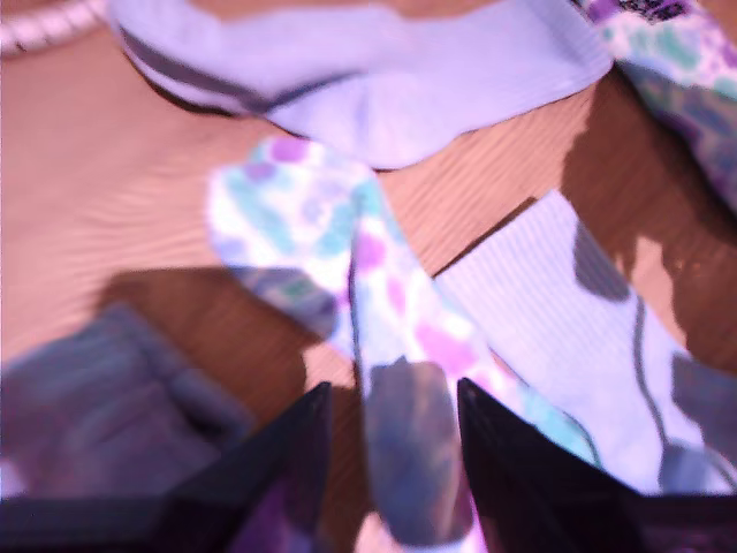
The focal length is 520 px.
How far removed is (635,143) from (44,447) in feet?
0.946

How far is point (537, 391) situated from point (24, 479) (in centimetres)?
18.3

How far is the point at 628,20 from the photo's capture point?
0.284 meters

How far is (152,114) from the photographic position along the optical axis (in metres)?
0.237

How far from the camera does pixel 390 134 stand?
240mm

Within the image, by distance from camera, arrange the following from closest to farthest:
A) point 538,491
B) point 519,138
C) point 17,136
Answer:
point 538,491 < point 17,136 < point 519,138

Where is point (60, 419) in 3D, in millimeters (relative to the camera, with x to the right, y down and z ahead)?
(-101, 44, 167)

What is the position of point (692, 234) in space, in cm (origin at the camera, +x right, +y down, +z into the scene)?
(15.4, -2.4, 25.5)

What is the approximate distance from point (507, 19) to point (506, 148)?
7.9 centimetres

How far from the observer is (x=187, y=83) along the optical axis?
21.5 centimetres

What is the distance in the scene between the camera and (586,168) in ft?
0.854

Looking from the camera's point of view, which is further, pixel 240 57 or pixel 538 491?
pixel 240 57

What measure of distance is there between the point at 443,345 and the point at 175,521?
0.152 meters

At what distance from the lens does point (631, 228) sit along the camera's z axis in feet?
0.825

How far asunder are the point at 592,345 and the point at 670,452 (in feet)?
0.164

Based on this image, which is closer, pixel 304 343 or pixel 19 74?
pixel 304 343

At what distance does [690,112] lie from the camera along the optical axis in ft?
0.876

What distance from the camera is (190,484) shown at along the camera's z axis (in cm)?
8.5

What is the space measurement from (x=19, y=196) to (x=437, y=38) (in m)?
0.205

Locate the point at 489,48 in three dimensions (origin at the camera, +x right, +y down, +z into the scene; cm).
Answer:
(5.9, -12.2, 27.3)

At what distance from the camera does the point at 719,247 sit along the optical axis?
255 millimetres

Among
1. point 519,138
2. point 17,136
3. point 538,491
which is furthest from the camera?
point 519,138

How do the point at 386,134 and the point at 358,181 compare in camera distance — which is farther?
the point at 386,134
